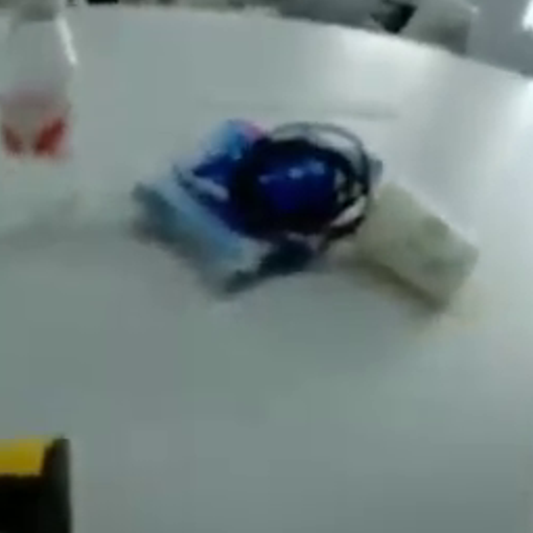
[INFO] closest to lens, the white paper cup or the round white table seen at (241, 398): the round white table
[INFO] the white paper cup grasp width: 0.06 metres
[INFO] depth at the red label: 0.23 metres
